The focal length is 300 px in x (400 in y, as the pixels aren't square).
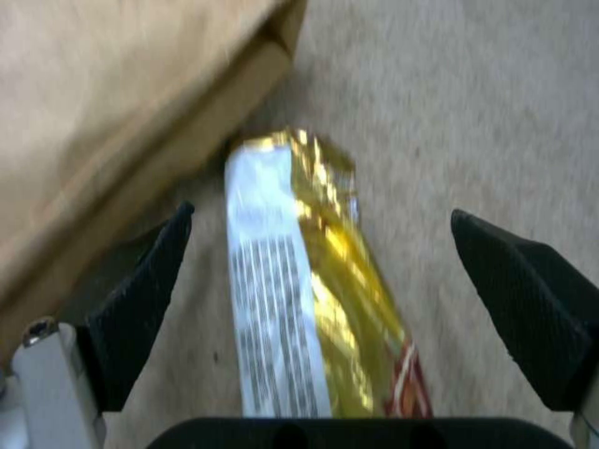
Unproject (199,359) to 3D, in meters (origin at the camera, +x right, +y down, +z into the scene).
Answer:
(-0.042, 0.043, 0.133)

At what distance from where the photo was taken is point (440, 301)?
163 millimetres

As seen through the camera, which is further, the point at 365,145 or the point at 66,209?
the point at 365,145

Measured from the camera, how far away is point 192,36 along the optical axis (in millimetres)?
114

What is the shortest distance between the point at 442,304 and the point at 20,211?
179 mm

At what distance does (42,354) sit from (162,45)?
8.4cm

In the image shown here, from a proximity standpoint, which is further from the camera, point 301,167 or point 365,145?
point 365,145

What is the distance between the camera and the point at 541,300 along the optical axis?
77 millimetres

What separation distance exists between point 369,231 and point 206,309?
92 millimetres

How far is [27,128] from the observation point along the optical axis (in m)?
0.092

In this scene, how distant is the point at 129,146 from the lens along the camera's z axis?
0.103 meters

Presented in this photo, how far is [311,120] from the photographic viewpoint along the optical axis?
194 millimetres

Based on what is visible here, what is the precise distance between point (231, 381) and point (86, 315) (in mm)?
74

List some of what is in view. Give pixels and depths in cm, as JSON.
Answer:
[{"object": "gold-yellow snack wrapper", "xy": [312, 293], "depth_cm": 11.2}, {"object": "brown paper bag", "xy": [112, 125], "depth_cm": 10.1}]

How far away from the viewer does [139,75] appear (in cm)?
10.6

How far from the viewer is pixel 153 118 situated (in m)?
0.106

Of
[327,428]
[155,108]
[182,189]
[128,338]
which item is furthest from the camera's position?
[182,189]

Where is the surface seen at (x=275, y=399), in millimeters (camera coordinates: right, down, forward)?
(-7, 43, 101)
